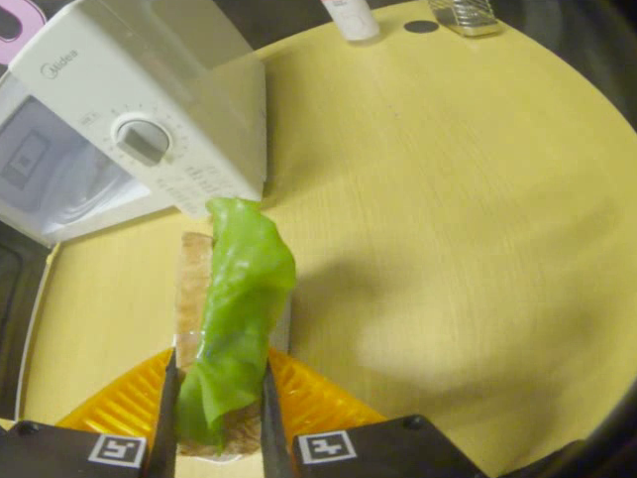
camera range to the yellow table located at column 471, row 205: 22.3 cm
the spot at pixel column 418, row 53 to the spot at pixel column 82, row 16 depth separation: 23.5 cm
estimated depth of the spot at pixel column 59, row 256: 39.1 cm
